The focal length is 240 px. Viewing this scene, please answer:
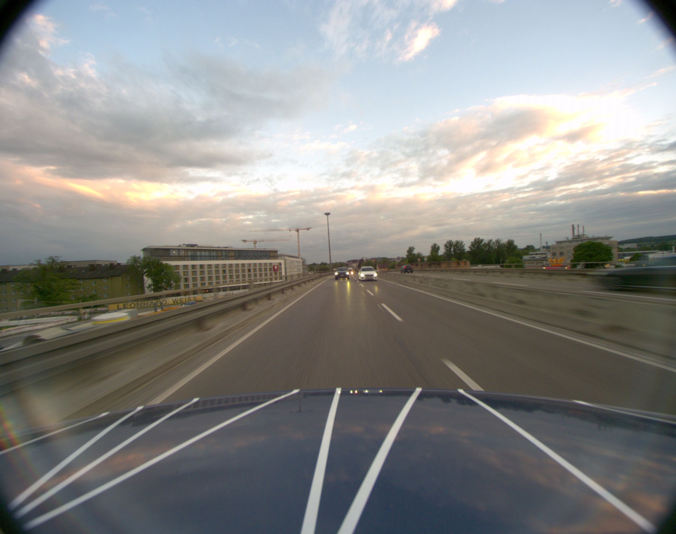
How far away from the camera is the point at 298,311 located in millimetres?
9299

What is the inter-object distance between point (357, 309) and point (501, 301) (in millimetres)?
5060

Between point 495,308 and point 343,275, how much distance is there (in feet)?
79.6

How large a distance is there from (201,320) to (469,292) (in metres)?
10.2

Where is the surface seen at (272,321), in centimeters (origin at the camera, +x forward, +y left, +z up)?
(763, 214, -165)

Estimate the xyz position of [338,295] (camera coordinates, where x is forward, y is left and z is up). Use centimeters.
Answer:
(1340, 3, -147)

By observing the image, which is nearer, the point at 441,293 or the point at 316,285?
the point at 441,293

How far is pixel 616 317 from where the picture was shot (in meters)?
4.81

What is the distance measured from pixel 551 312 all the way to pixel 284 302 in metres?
9.32

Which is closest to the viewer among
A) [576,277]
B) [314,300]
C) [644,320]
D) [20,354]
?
[644,320]

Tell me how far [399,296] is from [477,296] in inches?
143

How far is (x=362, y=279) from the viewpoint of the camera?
92.3ft

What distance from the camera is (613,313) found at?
491 centimetres

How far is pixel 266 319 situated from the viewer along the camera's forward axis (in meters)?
7.99

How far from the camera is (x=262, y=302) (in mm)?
9890

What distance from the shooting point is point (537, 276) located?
18353 millimetres

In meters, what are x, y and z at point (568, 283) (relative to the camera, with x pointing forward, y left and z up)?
(14.32, -13.81, -0.84)

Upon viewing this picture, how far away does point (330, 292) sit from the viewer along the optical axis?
1539 cm

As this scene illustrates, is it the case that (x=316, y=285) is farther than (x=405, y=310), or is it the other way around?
(x=316, y=285)

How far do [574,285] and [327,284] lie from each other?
688 inches

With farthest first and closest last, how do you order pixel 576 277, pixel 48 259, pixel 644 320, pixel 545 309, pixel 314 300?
pixel 48 259 → pixel 576 277 → pixel 314 300 → pixel 545 309 → pixel 644 320

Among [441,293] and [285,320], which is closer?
[285,320]

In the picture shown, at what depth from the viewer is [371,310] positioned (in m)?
8.77
